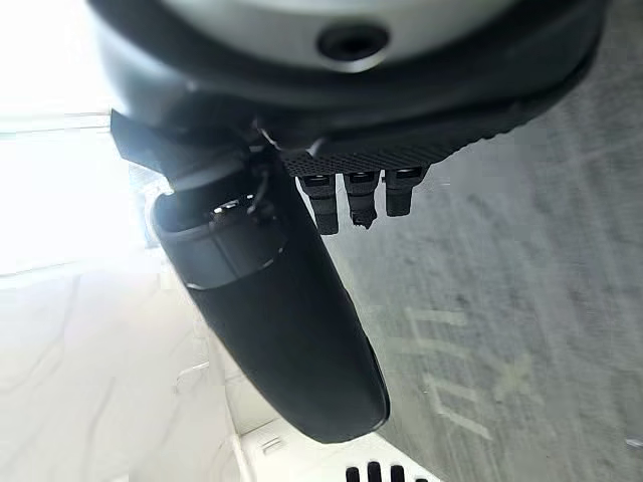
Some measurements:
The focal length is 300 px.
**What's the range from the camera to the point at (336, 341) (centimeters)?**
6.7

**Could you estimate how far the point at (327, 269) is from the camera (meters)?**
0.071

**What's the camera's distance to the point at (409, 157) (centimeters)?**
8.3

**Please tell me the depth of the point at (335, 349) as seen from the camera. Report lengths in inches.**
2.7

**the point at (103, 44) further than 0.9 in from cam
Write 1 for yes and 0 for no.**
1

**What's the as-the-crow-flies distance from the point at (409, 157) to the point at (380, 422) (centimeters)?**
7.7

